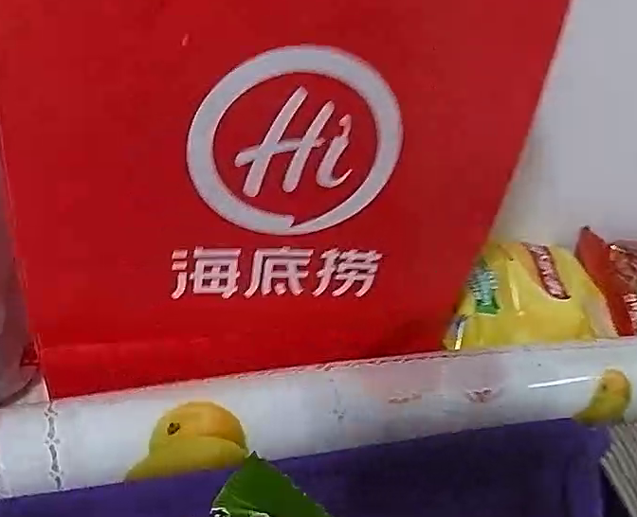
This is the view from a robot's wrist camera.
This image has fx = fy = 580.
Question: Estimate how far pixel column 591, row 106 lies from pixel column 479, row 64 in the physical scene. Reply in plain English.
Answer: Just about 23 cm.

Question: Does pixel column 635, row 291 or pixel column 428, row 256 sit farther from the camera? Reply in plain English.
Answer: Pixel column 635, row 291 is further away.

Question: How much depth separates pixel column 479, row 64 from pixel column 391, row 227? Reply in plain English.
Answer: Something like 4 cm.

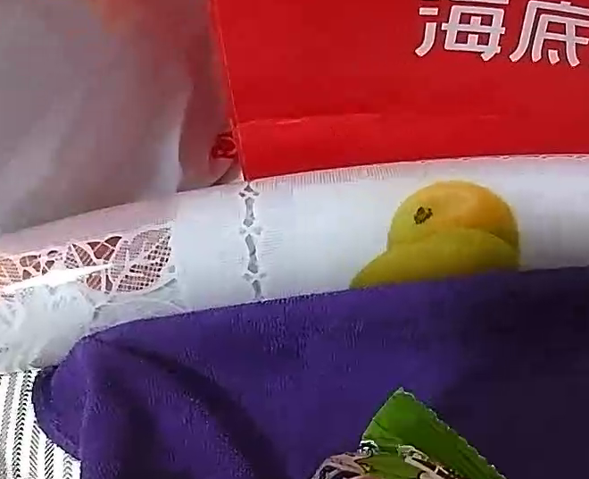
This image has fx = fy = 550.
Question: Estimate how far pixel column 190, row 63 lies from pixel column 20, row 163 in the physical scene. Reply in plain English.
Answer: Just about 8 cm.

